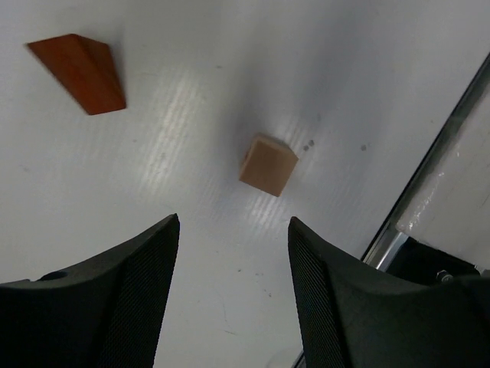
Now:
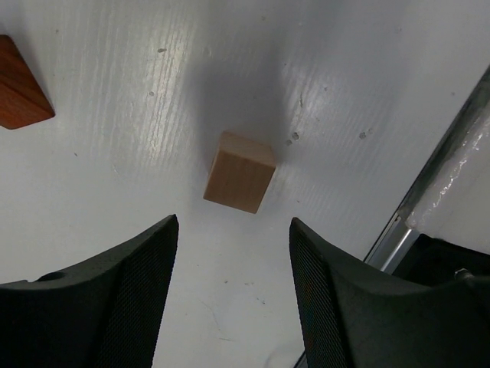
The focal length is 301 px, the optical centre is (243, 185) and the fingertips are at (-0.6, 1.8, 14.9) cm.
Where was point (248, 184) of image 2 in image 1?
[276, 170]
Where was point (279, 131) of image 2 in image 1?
[299, 138]
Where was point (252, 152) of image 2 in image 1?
[280, 147]
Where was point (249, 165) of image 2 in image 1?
[279, 155]
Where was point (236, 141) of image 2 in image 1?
[267, 139]
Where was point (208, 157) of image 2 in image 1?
[243, 152]
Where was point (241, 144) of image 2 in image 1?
[271, 142]
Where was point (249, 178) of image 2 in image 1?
[277, 166]
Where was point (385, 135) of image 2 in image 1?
[381, 149]
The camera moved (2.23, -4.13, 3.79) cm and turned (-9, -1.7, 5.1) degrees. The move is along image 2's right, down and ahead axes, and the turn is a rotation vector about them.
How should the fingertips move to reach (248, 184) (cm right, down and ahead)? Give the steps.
In image 1: (276, 170)
Lens distortion: small
Without the rotation = (276, 170) rotated by (9, 1.7, -5.1) degrees = (282, 118)
Shift in y = 118 − 184 = -66 px
Pixels from centre = 118 − 185 = -67 px
Depth = (focal length × move down − pixels from centre × move ahead) ÷ shift = (301 × (-4.13) − (-67) × 3.79) ÷ (-66) = (-1243.13 − (-253.93)) ÷ (-66) = -989.2 ÷ (-66) = 15.0 cm
Right of the camera = (x − centre x) × depth ÷ focal length = (248 − 243) × 15.0 ÷ 301 = 0.2 cm
Down from the camera = (y − centre y) × depth ÷ focal length = (184 − 185) × 15.0 ÷ 301 = 0.0 cm
Offset = (right, down, depth) − fingertips = (0.2, 0.0, 15.0) − (-0.6, 1.8, 14.9) = (0.8, -1.8, 0.1) cm
If I closed now, would that point be between the fingertips? maybe
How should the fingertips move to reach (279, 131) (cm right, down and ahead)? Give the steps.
In image 1: (299, 138)
Lens distortion: small
Without the rotation = (299, 138) rotated by (9, 1.7, -5.1) degrees = (304, 82)
Shift in y = 82 − 131 = -49 px
Pixels from centre = 82 − 185 = -103 px
Depth = (focal length × move down − pixels from centre × move ahead) ÷ shift = (301 × (-4.13) − (-103) × 3.79) ÷ (-49) = (-1243.13 − (-390.37)) ÷ (-49) = -852.76 ÷ (-49) = 17.4 cm
Right of the camera = (x − centre x) × depth ÷ focal length = (279 − 243) × 17.4 ÷ 301 = 2.1 cm
Down from the camera = (y − centre y) × depth ÷ focal length = (131 − 185) × 17.4 ÷ 301 = -3.1 cm
Offset = (right, down, depth) − fingertips = (2.1, -3.1, 17.4) − (-0.6, 1.8, 14.9) = (2.7, -4.9, 2.5) cm
If I closed now, would that point be between the fingertips? no
